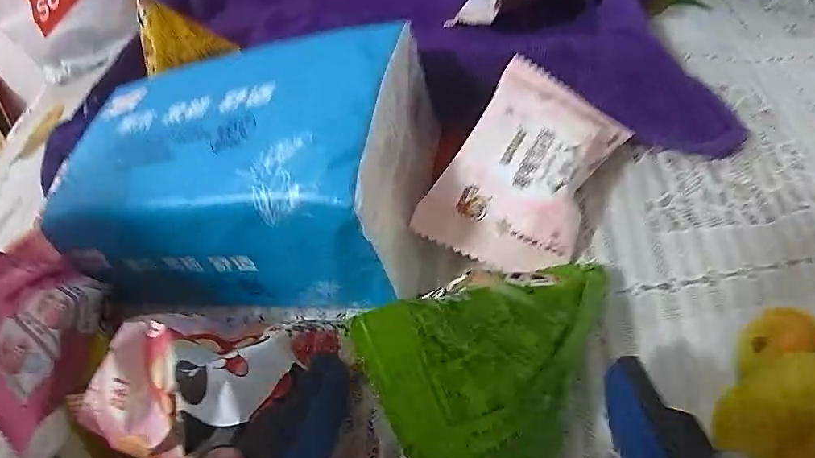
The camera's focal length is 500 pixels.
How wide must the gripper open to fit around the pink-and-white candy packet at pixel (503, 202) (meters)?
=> 0.045 metres
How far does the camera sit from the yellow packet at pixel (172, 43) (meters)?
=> 0.250 metres
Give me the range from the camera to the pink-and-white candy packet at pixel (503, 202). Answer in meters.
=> 0.157 metres
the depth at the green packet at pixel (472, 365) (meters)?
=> 0.095 metres
